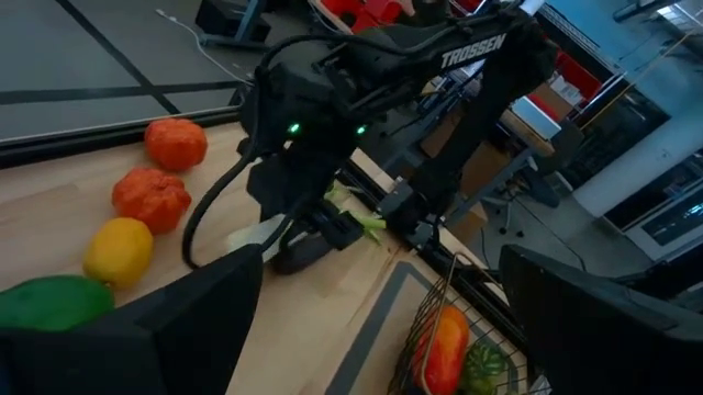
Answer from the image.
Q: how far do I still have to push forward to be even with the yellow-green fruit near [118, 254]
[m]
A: roughly 0.193 m
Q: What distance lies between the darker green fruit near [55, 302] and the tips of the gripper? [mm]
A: roughly 282 mm
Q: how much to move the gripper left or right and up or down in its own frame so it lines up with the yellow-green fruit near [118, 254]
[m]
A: left: 0.229 m, down: 0.102 m
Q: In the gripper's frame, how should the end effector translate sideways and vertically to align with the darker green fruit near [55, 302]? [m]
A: left: 0.232 m, down: 0.105 m
